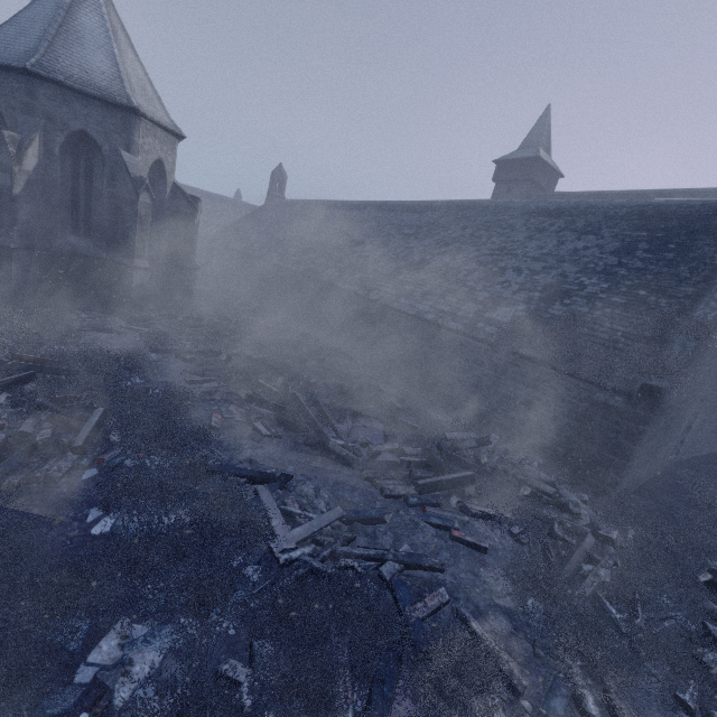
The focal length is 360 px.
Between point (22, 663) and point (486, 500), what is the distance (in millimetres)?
7314

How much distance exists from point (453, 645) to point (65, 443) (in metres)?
6.64

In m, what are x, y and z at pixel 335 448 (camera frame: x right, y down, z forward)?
(-0.52, 2.06, 8.19)

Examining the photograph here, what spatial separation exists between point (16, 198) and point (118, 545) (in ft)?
41.1

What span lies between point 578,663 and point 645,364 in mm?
6616

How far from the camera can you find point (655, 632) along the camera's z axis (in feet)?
16.8

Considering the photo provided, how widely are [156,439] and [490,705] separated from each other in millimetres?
6478

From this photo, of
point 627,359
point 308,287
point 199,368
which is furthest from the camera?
point 308,287

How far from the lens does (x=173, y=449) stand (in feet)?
22.2

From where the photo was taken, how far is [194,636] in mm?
3680

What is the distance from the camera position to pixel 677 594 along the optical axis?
6.11m

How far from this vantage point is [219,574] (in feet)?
14.6

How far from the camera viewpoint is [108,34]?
1270cm

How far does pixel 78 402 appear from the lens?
7418 millimetres

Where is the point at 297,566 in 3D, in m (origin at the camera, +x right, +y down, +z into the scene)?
(-0.84, 2.88, 4.96)

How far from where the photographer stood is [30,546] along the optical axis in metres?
4.20

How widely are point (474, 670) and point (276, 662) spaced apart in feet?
7.30

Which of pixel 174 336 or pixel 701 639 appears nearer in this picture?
pixel 701 639

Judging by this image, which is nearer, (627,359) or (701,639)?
(701,639)

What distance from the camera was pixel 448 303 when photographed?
46.3 ft

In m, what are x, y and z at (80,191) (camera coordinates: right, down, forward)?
(-10.08, -6.06, 12.98)

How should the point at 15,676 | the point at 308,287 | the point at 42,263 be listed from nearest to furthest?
the point at 15,676 → the point at 42,263 → the point at 308,287
